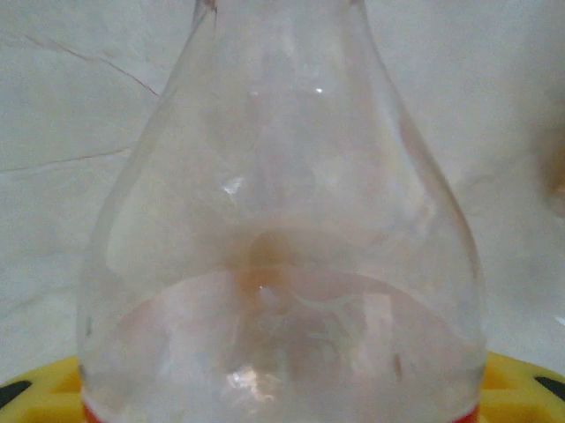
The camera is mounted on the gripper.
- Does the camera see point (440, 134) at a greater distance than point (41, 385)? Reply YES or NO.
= YES
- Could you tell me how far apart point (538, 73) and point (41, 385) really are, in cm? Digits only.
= 19.9
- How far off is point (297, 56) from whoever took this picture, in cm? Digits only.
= 12.6
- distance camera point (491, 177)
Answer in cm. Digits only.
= 14.6
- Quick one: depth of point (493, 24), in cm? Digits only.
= 14.4
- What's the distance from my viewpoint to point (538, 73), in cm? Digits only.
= 14.8
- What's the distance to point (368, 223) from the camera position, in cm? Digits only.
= 13.3
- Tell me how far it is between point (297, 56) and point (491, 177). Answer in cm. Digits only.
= 9.5
